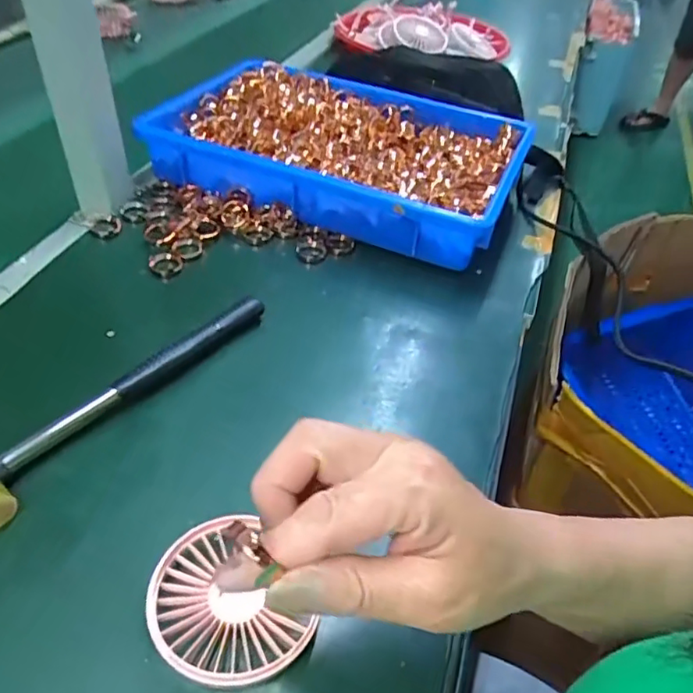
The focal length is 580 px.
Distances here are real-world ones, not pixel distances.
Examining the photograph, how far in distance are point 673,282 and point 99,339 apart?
2.417 feet

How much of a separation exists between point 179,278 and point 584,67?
2186 millimetres

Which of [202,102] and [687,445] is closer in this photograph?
[202,102]

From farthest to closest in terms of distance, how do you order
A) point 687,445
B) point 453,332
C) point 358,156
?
1. point 687,445
2. point 358,156
3. point 453,332

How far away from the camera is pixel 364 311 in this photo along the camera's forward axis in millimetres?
491

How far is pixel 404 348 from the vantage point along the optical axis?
18.29 inches

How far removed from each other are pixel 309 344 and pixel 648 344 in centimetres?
58.3

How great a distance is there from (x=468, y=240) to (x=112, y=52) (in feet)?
2.426

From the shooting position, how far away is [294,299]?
50.4 centimetres

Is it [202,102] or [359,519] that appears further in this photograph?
[202,102]

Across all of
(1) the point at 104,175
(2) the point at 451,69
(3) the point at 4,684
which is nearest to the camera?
(3) the point at 4,684

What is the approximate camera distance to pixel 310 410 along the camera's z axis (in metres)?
0.415

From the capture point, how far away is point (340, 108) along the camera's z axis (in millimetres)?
660

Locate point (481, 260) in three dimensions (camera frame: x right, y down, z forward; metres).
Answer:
(0.127, -0.081, 0.548)

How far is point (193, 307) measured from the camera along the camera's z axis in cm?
49.8

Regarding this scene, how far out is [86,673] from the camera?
0.290m

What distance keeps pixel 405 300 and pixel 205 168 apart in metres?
0.238

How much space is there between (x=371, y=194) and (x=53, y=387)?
29.8cm

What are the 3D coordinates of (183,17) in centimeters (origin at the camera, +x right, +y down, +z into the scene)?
(-31.8, -64.0, 113.5)

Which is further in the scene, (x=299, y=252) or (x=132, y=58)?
(x=132, y=58)

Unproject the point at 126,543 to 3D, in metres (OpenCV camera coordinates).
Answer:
(-0.125, 0.112, 0.332)

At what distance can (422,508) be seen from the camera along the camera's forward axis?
209 mm

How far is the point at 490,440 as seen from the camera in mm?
411
